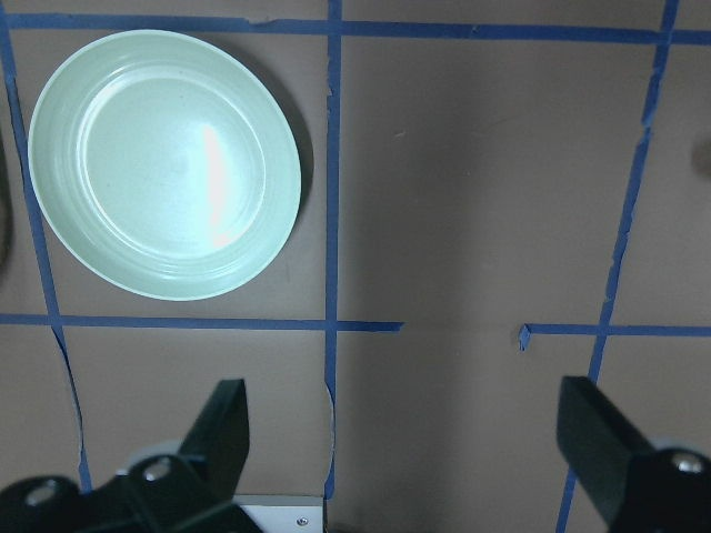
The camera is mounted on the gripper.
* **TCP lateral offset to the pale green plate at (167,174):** Left by 16.9 cm.
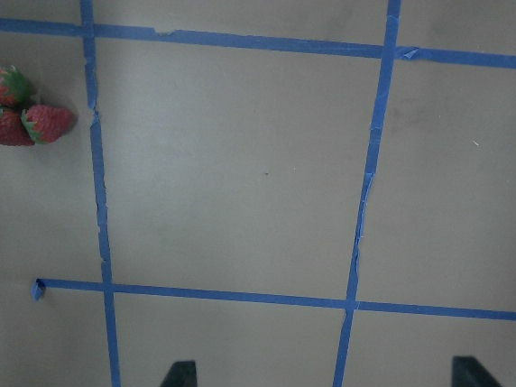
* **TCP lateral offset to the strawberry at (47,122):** Left by 21.4 cm.
